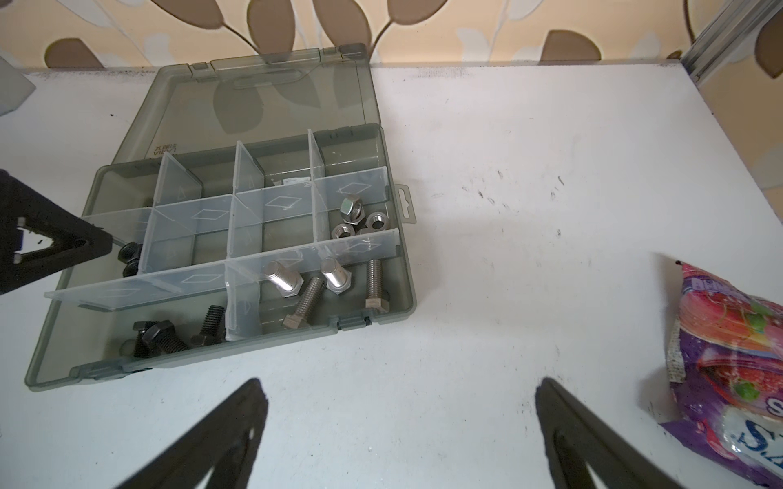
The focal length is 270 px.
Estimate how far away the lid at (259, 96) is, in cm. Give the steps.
Real size ≈ 32.9 cm
Edges: (136, 115), (371, 80)
Size in pixels = √((371 - 136)² + (115 - 80)²) = 238 px
Distance from the camera = focal length × real size / size in pixels = 270 × 32.9 / 238 = 37.3 cm
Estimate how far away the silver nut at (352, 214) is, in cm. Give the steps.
Real size ≈ 3.1 cm
Edges: (347, 196), (356, 225)
Size in pixels = √((356 - 347)² + (225 - 196)²) = 30 px
Distance from the camera = focal length × real size / size in pixels = 270 × 3.1 / 30 = 27.9 cm
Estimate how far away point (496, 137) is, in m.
0.358
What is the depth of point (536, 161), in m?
0.341
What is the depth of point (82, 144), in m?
0.370
